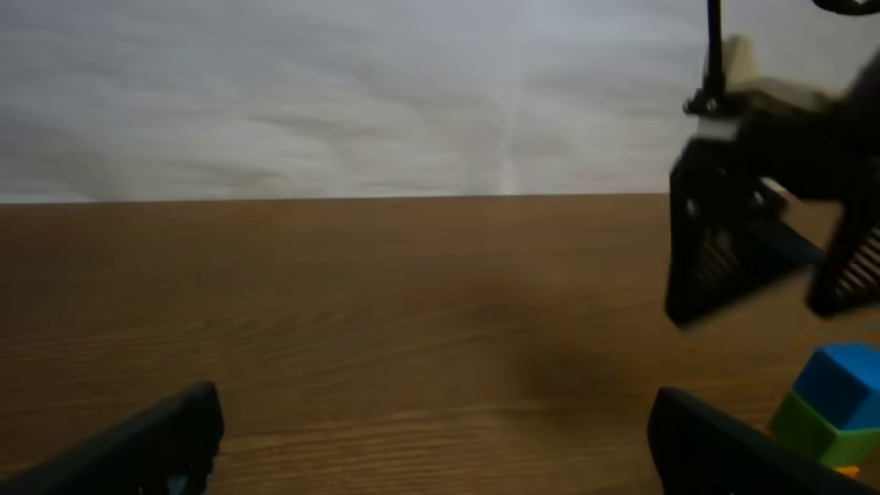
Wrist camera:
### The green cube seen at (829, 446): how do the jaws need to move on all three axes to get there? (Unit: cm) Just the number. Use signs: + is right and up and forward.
(+18.9, -10.8, +9.2)

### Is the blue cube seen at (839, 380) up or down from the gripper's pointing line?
down

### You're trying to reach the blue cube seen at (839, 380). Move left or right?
right

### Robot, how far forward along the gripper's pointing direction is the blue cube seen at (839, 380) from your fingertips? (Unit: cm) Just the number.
10.4

